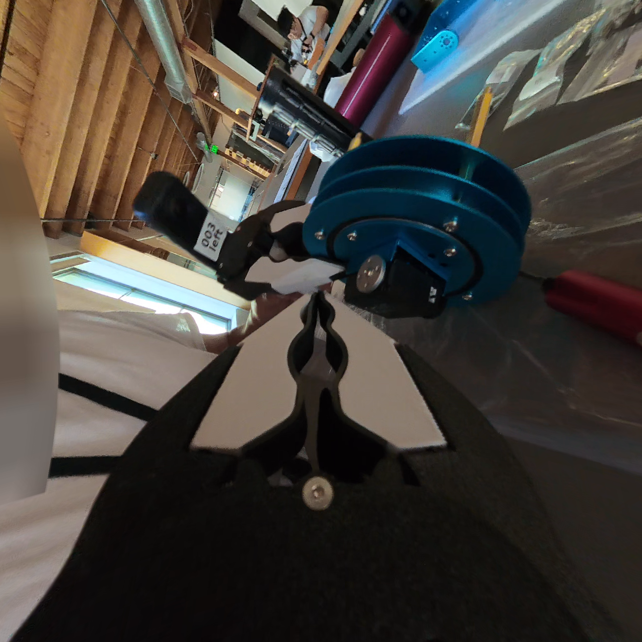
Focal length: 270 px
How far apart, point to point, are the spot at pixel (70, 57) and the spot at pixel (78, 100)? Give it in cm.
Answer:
~61.5 cm
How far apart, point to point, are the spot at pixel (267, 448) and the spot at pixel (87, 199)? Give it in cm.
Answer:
~602.3 cm
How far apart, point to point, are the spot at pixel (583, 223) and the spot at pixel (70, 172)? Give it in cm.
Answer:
~556.8 cm
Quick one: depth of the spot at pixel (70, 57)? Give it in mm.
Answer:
Looks like 3087 mm.
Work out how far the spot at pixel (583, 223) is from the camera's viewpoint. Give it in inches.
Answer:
Estimated at 5.4 in.
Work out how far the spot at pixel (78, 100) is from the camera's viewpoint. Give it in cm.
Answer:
The camera is 358.2 cm from the spot at pixel (78, 100).
